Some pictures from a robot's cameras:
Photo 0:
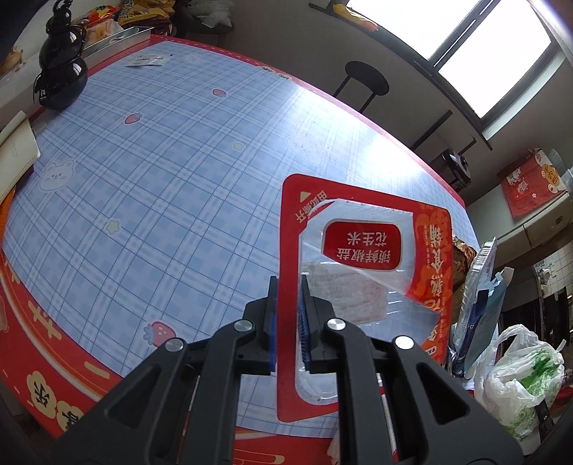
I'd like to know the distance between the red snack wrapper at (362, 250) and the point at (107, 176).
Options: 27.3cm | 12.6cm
27.3cm
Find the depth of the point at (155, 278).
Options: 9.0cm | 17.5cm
17.5cm
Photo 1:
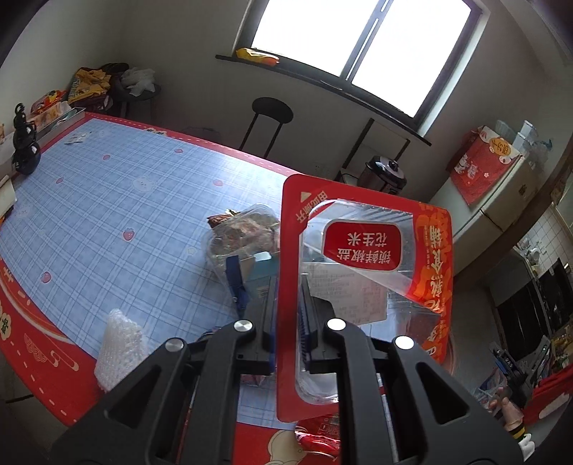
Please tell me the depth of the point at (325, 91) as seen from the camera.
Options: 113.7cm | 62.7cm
113.7cm
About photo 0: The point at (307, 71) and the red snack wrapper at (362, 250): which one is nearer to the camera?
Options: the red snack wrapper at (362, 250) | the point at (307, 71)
the red snack wrapper at (362, 250)
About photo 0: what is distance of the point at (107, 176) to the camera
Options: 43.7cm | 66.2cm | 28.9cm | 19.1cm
19.1cm
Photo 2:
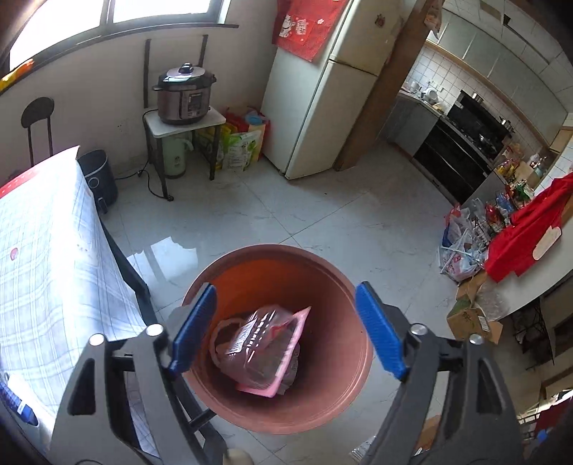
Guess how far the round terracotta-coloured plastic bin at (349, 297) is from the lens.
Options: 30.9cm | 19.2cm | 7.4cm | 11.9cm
30.9cm
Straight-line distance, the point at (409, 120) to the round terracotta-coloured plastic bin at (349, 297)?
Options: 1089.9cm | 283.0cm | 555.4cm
283.0cm
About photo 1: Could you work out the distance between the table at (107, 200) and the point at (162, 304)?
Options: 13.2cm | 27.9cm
27.9cm
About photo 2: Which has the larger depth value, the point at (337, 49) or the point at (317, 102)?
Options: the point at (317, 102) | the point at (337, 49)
the point at (317, 102)
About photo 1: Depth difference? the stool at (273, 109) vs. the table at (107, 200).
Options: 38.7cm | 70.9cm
70.9cm
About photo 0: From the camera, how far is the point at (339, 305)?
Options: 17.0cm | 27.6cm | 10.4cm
10.4cm
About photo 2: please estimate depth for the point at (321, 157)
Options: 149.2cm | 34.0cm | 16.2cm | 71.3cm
149.2cm
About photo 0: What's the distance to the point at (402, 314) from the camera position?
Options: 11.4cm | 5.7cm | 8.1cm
11.4cm
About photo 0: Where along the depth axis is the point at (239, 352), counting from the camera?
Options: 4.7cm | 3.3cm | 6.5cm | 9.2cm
6.5cm
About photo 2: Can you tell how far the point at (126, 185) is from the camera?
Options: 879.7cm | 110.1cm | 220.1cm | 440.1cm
110.1cm
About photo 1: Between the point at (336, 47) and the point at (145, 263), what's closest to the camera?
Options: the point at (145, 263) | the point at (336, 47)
the point at (145, 263)
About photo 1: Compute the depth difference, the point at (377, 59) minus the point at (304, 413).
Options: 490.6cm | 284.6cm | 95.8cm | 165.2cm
95.8cm
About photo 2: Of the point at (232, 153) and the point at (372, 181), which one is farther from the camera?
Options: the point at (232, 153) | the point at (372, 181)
the point at (372, 181)
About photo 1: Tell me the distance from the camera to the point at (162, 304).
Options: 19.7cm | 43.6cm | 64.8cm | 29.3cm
29.3cm
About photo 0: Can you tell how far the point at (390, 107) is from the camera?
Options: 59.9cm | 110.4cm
110.4cm
